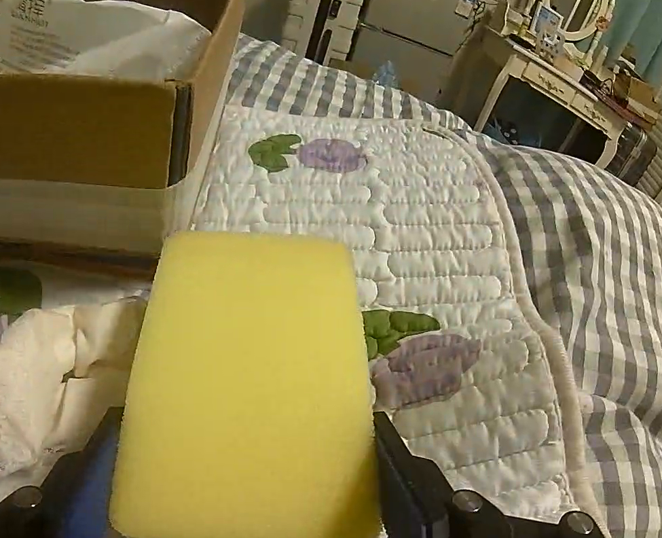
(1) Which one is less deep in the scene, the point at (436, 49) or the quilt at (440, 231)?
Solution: The quilt at (440, 231)
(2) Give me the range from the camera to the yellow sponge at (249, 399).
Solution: ~10.5 cm
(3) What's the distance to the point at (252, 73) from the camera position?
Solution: ~30.7 cm
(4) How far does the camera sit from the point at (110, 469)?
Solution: ~8.1 cm
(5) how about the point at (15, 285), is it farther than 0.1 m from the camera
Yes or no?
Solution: Yes
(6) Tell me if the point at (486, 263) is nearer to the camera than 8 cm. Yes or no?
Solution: No
